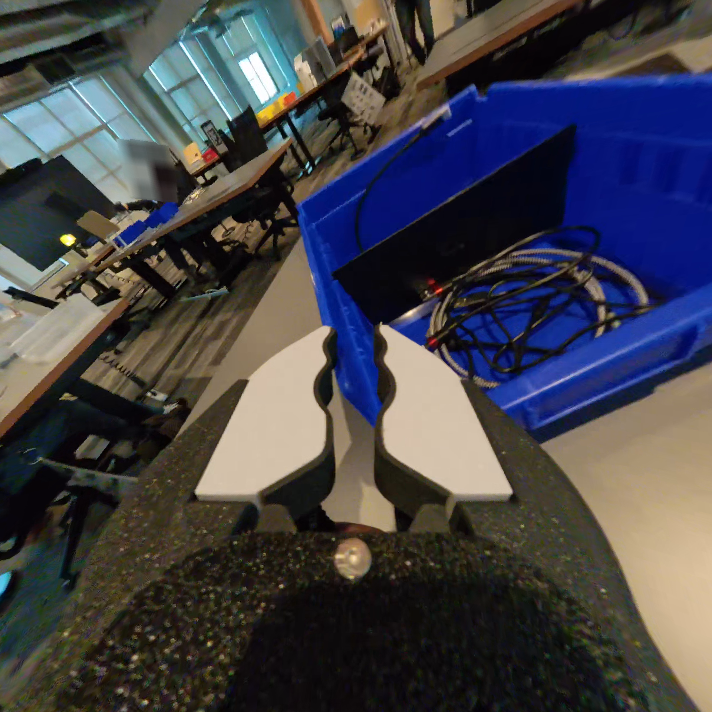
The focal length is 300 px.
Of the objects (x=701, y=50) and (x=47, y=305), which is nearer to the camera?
(x=701, y=50)

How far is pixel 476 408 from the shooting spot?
8.6 centimetres

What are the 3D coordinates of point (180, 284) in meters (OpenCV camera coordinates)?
(-2.271, -0.923, 3.863)

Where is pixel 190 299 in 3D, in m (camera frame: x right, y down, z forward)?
(-1.777, -0.611, 3.205)

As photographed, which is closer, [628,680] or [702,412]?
[628,680]

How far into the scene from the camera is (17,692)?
1160mm

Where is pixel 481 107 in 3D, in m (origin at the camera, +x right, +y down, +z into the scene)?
(0.119, -0.236, 0.283)

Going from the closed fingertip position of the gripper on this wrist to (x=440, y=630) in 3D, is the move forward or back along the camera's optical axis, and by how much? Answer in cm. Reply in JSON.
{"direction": "back", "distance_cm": 10.1}

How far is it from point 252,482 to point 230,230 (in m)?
4.944

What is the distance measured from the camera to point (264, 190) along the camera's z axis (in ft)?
7.551

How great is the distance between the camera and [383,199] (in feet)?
1.099

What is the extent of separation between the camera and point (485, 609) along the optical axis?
1.76 inches

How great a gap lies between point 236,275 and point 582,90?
332.0 cm

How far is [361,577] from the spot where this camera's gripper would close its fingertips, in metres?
0.105

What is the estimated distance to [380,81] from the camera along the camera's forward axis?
172.01 inches

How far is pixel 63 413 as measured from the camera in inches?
49.07

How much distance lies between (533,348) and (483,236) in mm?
102

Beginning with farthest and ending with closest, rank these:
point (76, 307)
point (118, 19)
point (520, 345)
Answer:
point (118, 19)
point (76, 307)
point (520, 345)

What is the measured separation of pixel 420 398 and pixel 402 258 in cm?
17.5

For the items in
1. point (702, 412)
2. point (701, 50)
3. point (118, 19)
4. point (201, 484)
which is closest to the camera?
point (201, 484)

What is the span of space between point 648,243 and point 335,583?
0.256m

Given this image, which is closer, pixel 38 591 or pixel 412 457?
pixel 412 457

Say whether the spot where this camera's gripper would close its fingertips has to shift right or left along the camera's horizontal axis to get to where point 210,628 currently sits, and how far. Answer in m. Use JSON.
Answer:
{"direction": "left", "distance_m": 0.020}

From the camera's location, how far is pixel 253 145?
2526mm

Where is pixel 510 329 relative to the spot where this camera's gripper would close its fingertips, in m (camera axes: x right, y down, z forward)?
(0.115, -0.010, 0.078)

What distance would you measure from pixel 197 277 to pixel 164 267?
1589 millimetres

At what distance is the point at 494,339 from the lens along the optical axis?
222 millimetres
